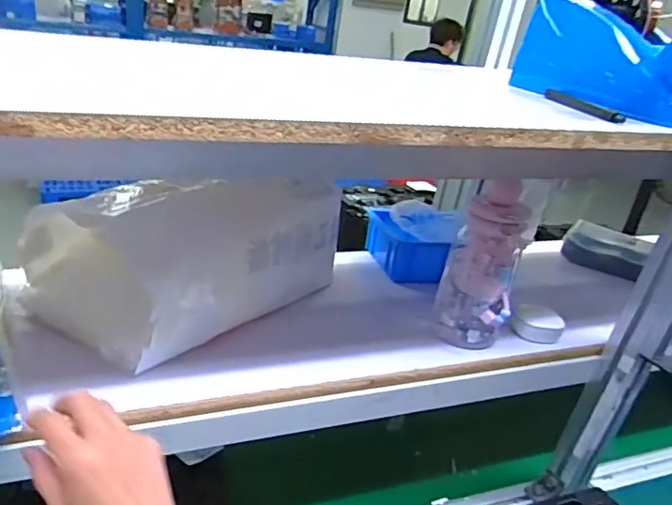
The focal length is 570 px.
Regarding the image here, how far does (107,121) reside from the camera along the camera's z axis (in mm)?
329

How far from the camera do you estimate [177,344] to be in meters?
0.54

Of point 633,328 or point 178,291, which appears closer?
point 178,291

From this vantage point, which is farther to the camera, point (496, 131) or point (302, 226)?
point (302, 226)

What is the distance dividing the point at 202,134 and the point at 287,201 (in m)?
0.28

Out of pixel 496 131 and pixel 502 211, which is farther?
pixel 502 211

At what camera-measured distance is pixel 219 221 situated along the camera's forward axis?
546 millimetres

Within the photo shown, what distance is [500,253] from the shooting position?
608 mm

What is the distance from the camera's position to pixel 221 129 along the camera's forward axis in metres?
0.36

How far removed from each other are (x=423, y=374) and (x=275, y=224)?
225 mm

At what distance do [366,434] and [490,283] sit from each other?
308mm

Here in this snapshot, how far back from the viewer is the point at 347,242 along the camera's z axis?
1.08 meters

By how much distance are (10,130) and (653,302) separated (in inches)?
24.95

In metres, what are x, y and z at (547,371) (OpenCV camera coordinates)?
(0.258, 0.148, 0.722)

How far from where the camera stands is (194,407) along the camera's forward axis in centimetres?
49.6

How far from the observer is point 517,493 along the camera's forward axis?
76.1 centimetres

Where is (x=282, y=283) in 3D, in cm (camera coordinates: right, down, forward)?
(-6.3, 3.6, 65.0)

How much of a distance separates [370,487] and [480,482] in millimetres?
146

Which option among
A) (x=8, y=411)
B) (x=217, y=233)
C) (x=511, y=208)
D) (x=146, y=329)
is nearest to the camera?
(x=8, y=411)

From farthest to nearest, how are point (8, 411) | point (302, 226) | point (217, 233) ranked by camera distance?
point (302, 226)
point (217, 233)
point (8, 411)

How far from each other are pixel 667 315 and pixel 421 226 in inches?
12.43

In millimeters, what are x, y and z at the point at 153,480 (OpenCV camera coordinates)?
(-127, 158, 370)

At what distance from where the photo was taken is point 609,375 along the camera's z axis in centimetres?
69.9
